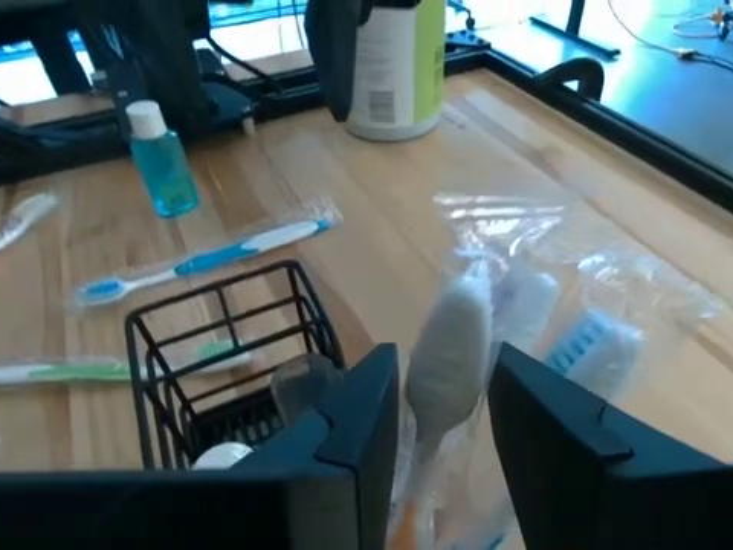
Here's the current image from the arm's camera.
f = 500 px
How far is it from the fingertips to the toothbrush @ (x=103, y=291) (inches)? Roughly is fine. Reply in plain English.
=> The toothbrush @ (x=103, y=291) lies roughly 12 inches from the fingertips.
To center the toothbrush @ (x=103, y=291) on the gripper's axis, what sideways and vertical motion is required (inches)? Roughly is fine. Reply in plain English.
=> In the end effector's frame, pointing the fingers straight at the toothbrush @ (x=103, y=291) calls for a shift of 9 inches to the left and 3 inches down.
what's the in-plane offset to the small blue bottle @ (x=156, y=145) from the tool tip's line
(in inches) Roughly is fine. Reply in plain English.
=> The alignment correction needed for the small blue bottle @ (x=156, y=145) in the end effector's frame is 8 inches to the left and 1 inch up.
